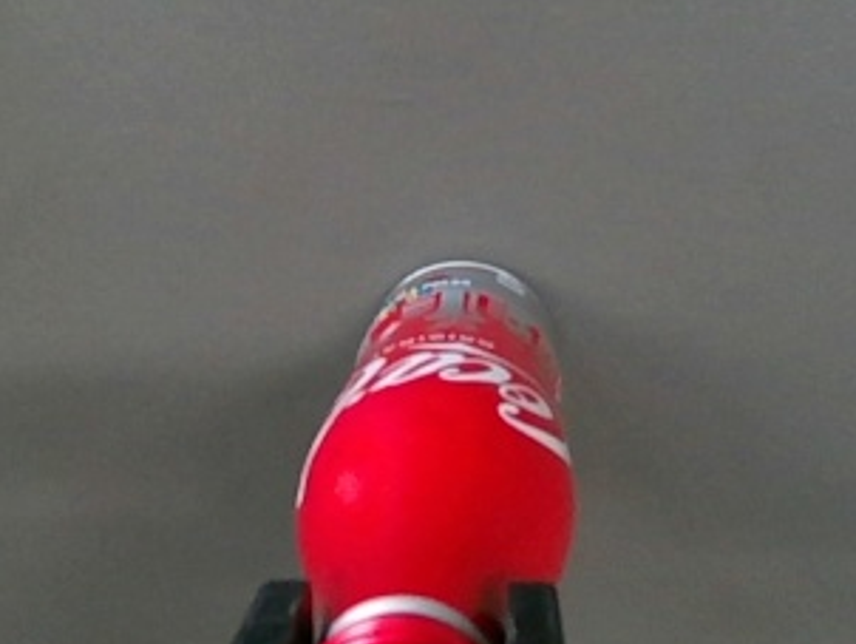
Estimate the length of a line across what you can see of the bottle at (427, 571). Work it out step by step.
True size ≈ 4.0 cm
Edge pixels: (304, 570), (561, 573)
Apparent size = sqrt((561 - 304)^2 + (573 - 570)^2) = 257 px
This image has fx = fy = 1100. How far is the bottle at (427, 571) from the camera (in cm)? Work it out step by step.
Distance from the camera = focal length * true size / apparent size = 1100 * 4.0 / 257 = 17.1 cm
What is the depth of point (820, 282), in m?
0.298
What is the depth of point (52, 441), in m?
0.308
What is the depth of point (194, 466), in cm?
30.8
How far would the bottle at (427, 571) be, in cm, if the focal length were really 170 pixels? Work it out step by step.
Distance from the camera = focal length * true size / apparent size = 170 * 4.0 / 257 = 2.6 cm
